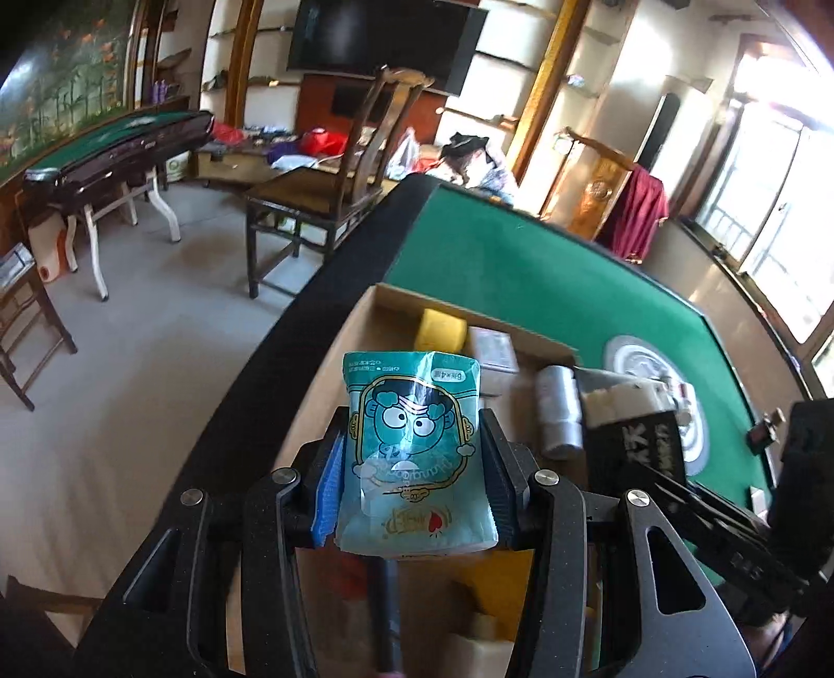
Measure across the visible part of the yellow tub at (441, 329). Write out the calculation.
Physical size ≈ 4.0 cm
Edges: (418, 329), (466, 337)
Size in the image = √((466 - 418)² + (337 - 329)²) = 49 px
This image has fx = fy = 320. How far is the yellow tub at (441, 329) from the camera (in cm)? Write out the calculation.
Distance = focal length × physical size / size in the image = 320 × 4.0 / 49 = 26.1 cm
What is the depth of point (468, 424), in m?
0.109
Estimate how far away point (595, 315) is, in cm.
42.5
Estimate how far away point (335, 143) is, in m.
1.743
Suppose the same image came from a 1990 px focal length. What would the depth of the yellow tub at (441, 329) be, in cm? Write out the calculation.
Distance = focal length × physical size / size in the image = 1990 × 4.0 / 49 = 162.4 cm
